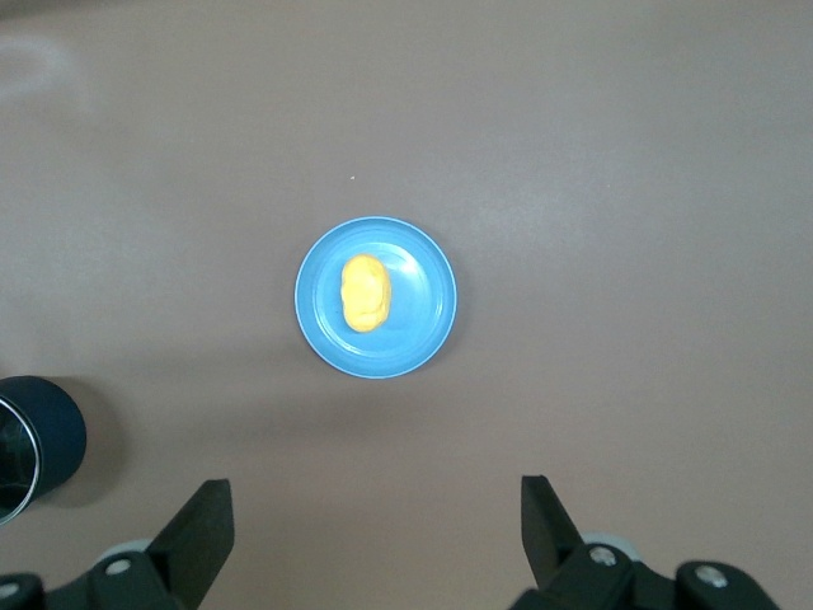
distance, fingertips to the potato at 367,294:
16 in
